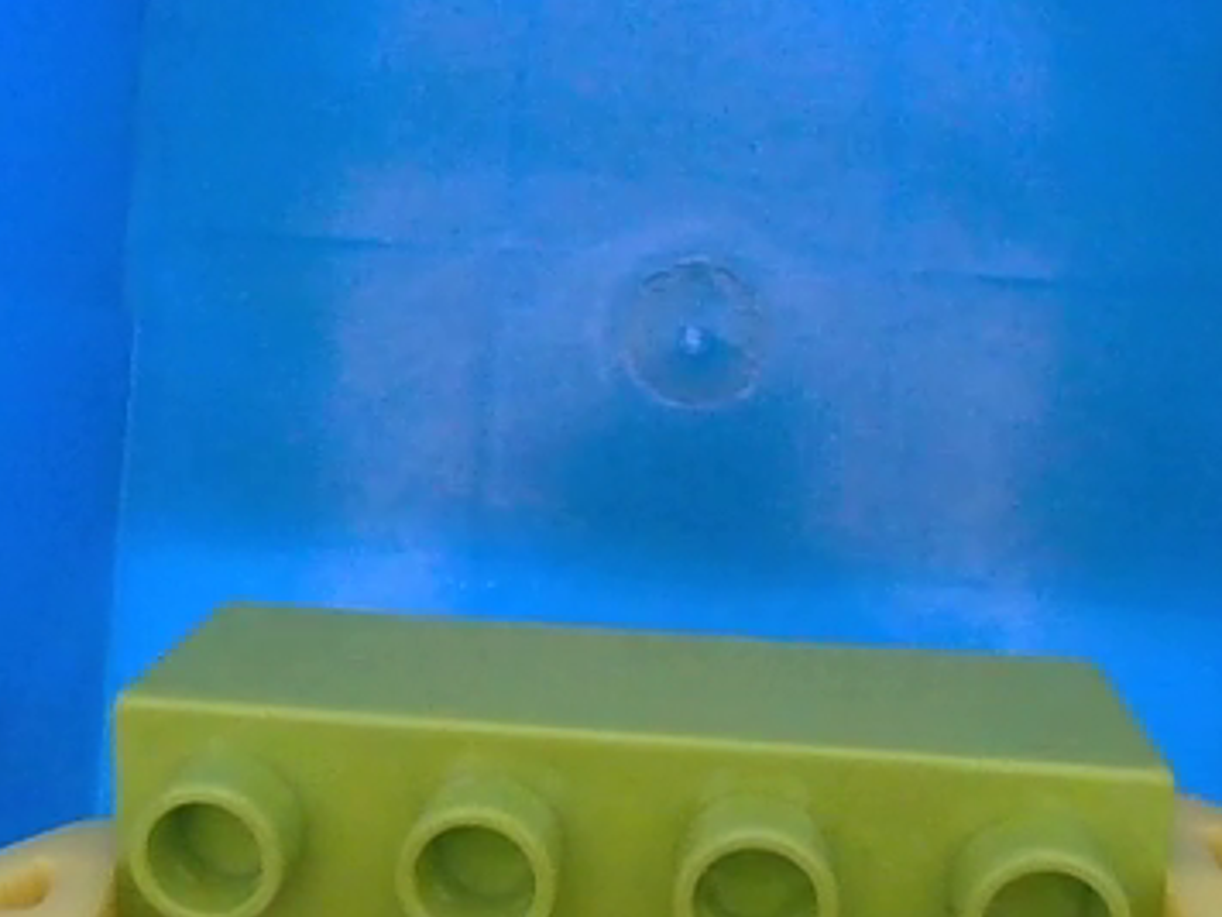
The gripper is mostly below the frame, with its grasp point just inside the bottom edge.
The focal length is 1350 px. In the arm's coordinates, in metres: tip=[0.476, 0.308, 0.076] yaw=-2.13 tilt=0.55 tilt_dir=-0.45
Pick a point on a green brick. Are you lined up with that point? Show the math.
Green brick: at (554, 908)
Spot straight below the gripper: (617, 883)
Offset right in the image ≈ -0.003 m
Offset up in the image ≈ 0.003 m
Image right, in the arm's axes = (cos(yaw), sin(yaw)) = (cos(-2.13), sin(-2.13)) = (-0.531, -0.848)
Image up, in the arm's axes = (-sin(yaw), cos(yaw)) = (0.848, -0.531)
Move = offset right · image right + offset up · image up = -0.003 · (-0.531, -0.848) + 0.003 · (0.848, -0.531) = (0.004, 0.001) m
Target = tip + move = (0.476, 0.308) + (0.004, 0.001) = (0.480, 0.309) m
Distance to move = √(0.004² + 0.001²) = 0.004 m
Lined up (within 0.02 m)? 0.004 < 0.02, so yes
